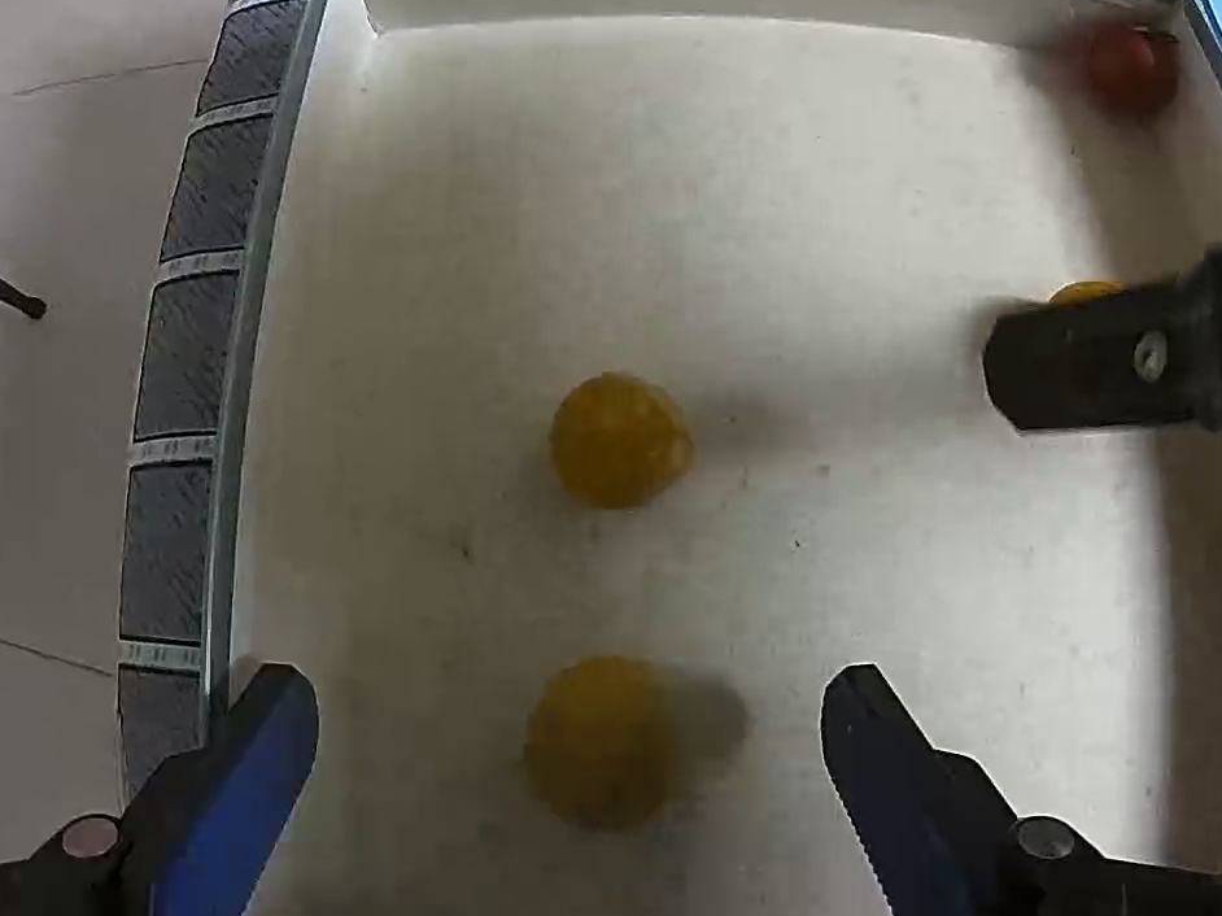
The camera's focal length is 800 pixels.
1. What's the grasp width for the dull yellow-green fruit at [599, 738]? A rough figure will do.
26 millimeters
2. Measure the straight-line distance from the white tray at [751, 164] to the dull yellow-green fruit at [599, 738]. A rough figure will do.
116 millimeters
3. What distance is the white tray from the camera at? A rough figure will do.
156 millimeters
